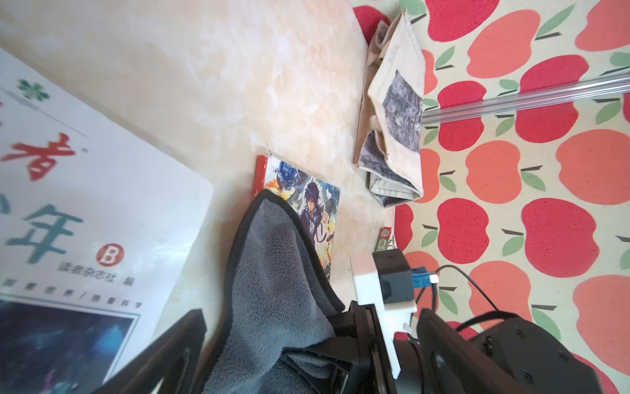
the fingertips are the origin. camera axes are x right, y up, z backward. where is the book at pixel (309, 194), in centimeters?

(-0.2, 4.8, -18.6)

